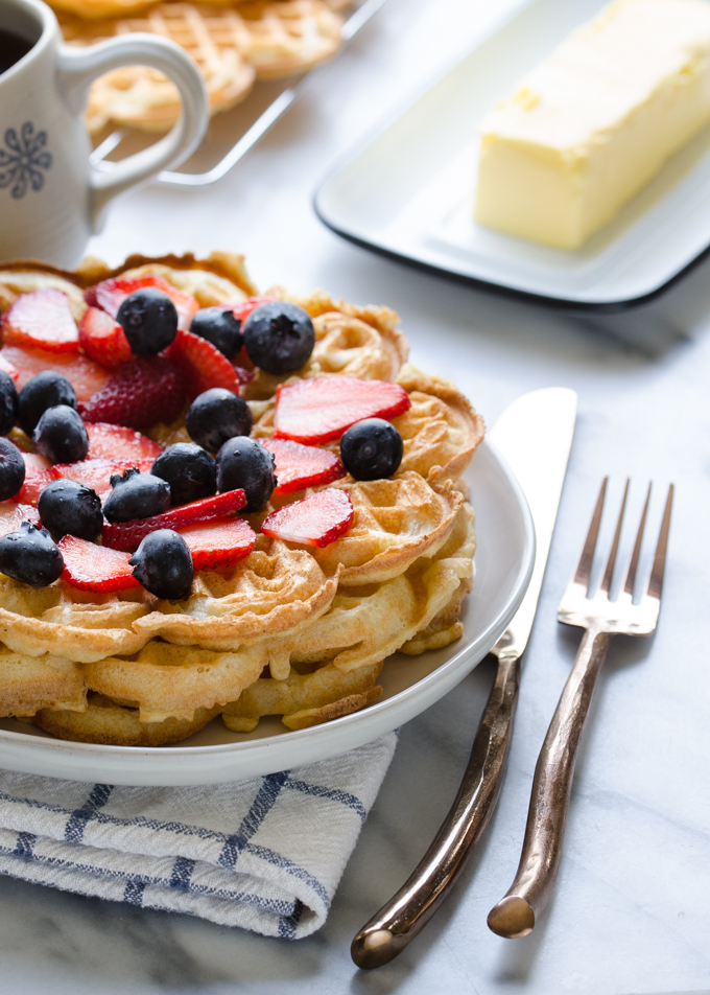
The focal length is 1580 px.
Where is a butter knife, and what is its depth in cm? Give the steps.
Pixel: (483, 771)
Edges: (392, 959), (563, 387)
Apparent size = √((563 - 392)² + (959 - 387)²) = 597 px
Real size ≈ 16.9 cm
Distance from the camera = focal length · real size / apparent size = 1580 · 16.9 / 597 = 44.7 cm
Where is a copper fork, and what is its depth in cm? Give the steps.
Pixel: (575, 708)
Edges: (510, 936), (647, 494)
Apparent size = √((647 - 510)² + (936 - 494)²) = 463 px
Real size ≈ 12.8 cm
Distance from the camera = focal length · real size / apparent size = 1580 · 12.8 / 463 = 43.7 cm
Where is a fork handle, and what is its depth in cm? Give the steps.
Pixel: (550, 796)
Edges: (511, 939), (596, 629)
Apparent size = √((596 - 511)² + (939 - 629)²) = 321 px
Real size ≈ 8.5 cm
Distance from the camera = focal length · real size / apparent size = 1580 · 8.5 / 321 = 41.8 cm
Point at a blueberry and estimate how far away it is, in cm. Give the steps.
Pixel: (246, 470)
Edges: (229, 439), (264, 504)
Apparent size = √((264 - 229)² + (504 - 439)²) = 74 px
Real size ≈ 2.0 cm
Distance from the camera = focal length · real size / apparent size = 1580 · 2.0 / 74 = 42.7 cm
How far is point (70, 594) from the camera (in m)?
0.416
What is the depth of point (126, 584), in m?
0.414
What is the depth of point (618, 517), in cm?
53.0
